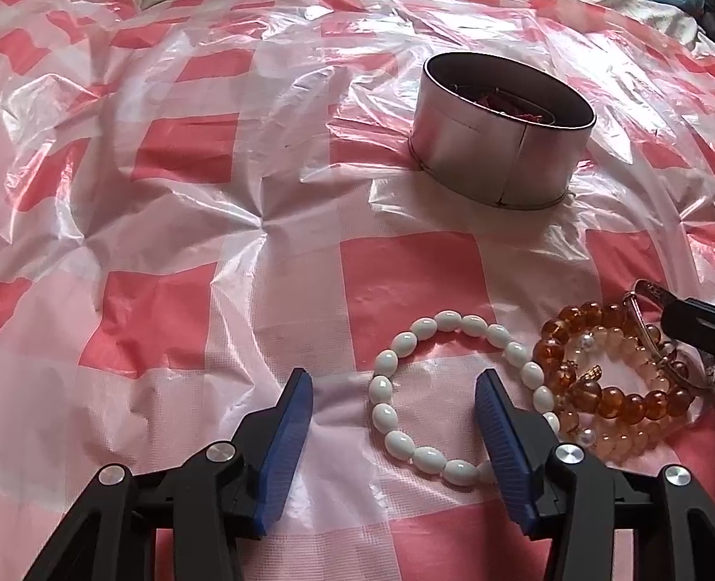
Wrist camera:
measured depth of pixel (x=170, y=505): 2.6 inches
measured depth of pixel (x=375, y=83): 9.4 inches
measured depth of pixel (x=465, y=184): 7.1 inches
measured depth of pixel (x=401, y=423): 4.4 inches
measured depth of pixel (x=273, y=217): 6.9 inches
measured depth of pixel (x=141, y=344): 5.1 inches
